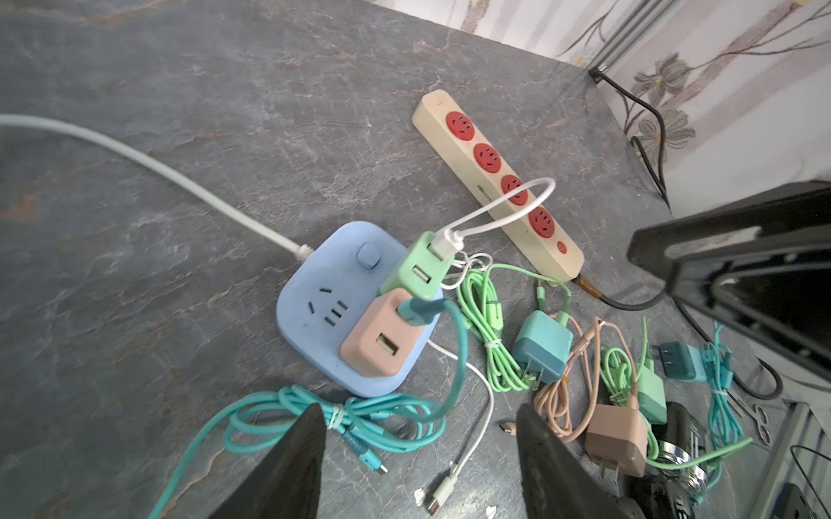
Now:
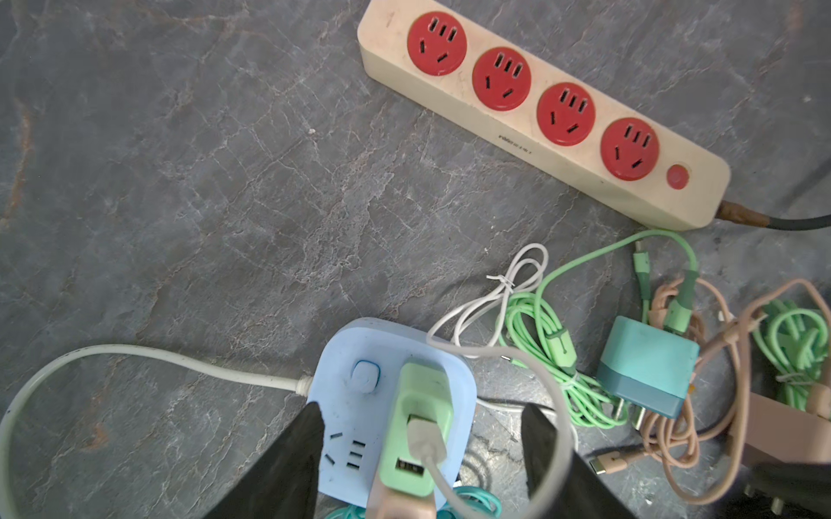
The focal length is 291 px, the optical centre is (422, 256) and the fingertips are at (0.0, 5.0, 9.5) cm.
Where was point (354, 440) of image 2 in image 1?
[339, 300]
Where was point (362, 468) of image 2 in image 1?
[337, 326]
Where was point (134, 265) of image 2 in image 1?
[187, 110]
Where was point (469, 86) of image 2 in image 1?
[471, 150]
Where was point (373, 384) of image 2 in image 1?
[374, 263]
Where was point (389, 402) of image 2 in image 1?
[383, 279]
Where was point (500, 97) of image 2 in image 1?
[485, 163]
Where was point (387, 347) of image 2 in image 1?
[390, 246]
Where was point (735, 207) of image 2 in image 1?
[586, 280]
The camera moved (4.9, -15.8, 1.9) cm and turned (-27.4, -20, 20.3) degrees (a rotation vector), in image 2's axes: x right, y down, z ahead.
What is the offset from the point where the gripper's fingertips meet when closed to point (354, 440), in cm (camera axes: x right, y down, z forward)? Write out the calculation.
Match in image 1: (339, 300)
Lens distortion: small
Without the rotation = (339, 300) rotated by (27.4, 20, -20.3) degrees = (437, 168)
Parallax in y = 168 - 440 = -272 px
Pixels from centre = 168 - 256 = -88 px
Depth = (focal length * move down - pixels from centre * move ahead) / parallax = (291 * (-15.8) - (-88) * 1.9) / (-272) = (-4597.8 - (-167.2)) / (-272) = -4430.6 / (-272) = 16.3 cm
Right of the camera ≈ -3.8 cm
Down from the camera ≈ 9.7 cm
From the fingertips = (right, down, depth) - fingertips = (-3.8, 9.7, 16.3) - (0.0, 5.0, 9.5) = (-3.8, 4.7, 6.8) cm
Between the fingers? no
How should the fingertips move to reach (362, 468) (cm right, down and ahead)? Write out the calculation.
Match in image 1: (337, 326)
Lens distortion: small
Without the rotation = (337, 326) rotated by (27.4, 20, -20.3) degrees = (445, 192)
Parallax in y = 192 - 468 = -276 px
Pixels from centre = 192 - 256 = -64 px
Depth = (focal length * move down - pixels from centre * move ahead) / parallax = (291 * (-15.8) - (-64) * 1.9) / (-276) = (-4597.8 - (-121.6)) / (-276) = -4476.2 / (-276) = 16.2 cm
Right of the camera ≈ -3.3 cm
Down from the camera ≈ 11.1 cm
From the fingertips = (right, down, depth) - fingertips = (-3.3, 11.1, 16.2) - (0.0, 5.0, 9.5) = (-3.3, 6.1, 6.7) cm
Between the fingers? no
